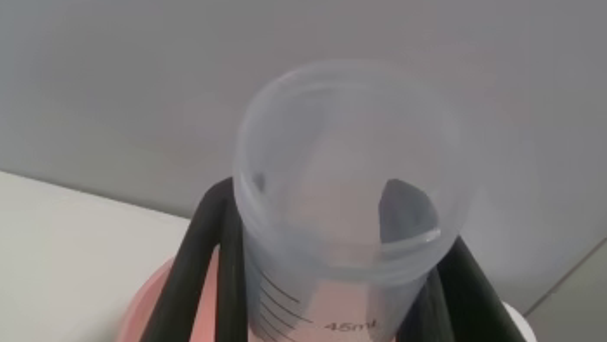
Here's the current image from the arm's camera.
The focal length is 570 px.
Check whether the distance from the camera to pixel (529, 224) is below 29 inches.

yes

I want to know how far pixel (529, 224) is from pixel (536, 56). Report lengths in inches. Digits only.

4.5

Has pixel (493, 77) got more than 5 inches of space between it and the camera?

yes

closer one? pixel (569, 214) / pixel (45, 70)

pixel (45, 70)

